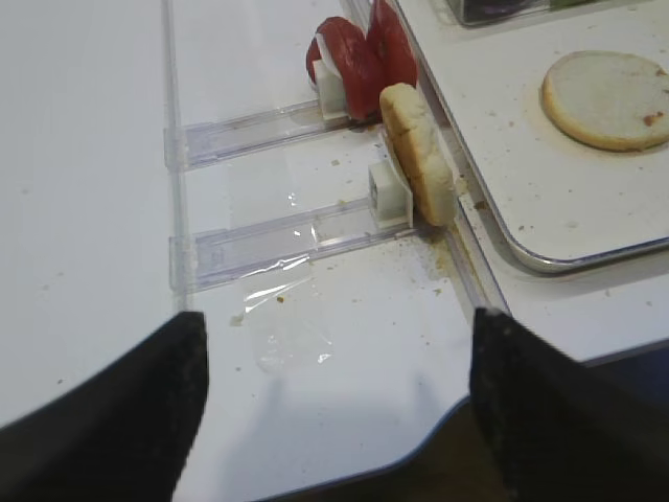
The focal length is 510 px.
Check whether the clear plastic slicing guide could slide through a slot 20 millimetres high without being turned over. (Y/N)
N
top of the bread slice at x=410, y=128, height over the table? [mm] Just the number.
93
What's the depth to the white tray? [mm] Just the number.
320
